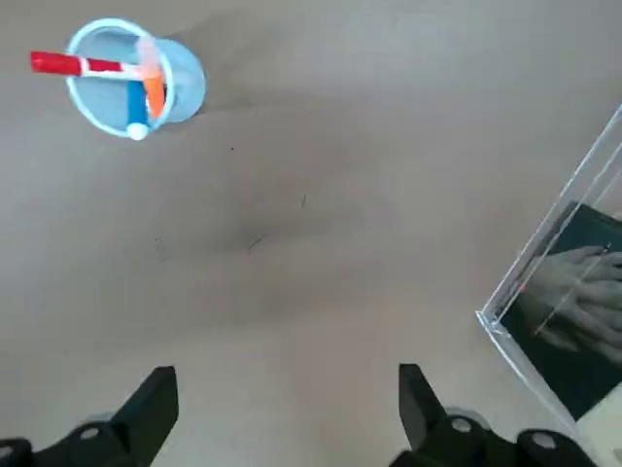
With respect to the fingers, the long three-layer storage rack at (541, 255) is located on the right.
Aligning the TCP with the book at (571, 310) requires a shift to the right.
Depth-wise, along the approach, the long three-layer storage rack at (541, 255) lies in front of the fingers by 277 millimetres.
Along the tool axis, the book at (571, 310) sits beyond the tool tip by 214 millimetres.
